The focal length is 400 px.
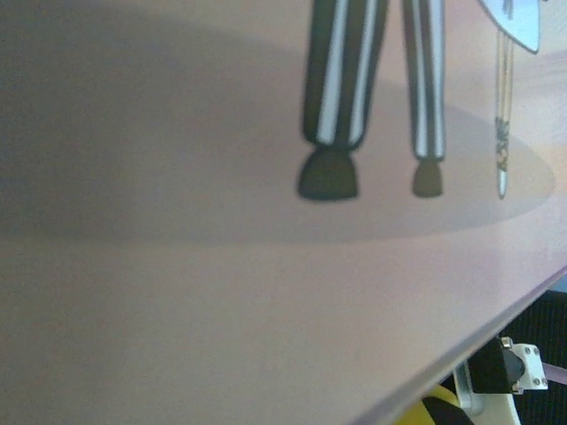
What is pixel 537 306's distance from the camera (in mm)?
440

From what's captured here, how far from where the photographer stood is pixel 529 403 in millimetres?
420

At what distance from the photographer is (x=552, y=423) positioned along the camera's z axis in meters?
0.405

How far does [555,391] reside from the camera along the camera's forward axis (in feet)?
1.352

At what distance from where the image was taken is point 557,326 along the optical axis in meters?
0.425

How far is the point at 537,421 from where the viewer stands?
41.2 centimetres
